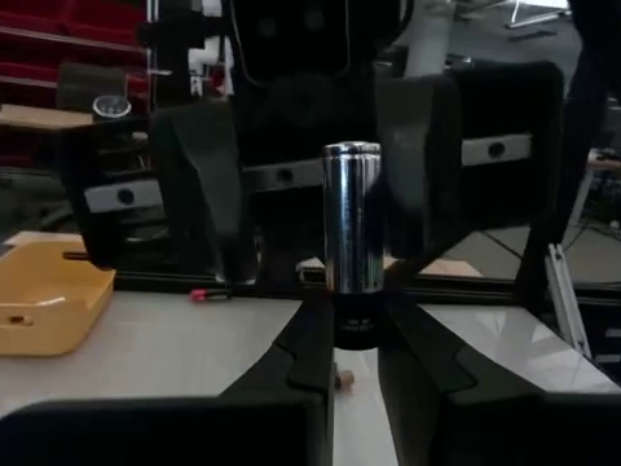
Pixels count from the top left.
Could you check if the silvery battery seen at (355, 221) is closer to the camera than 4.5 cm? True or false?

False.

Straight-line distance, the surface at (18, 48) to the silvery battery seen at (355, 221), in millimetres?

The distance is about 3957 mm.

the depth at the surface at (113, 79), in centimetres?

Close to 308.7 cm.

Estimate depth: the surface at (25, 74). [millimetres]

3068 mm from the camera.

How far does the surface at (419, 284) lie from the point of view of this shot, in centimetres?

59.8 cm from the camera.

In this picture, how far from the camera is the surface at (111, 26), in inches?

125.7 in.

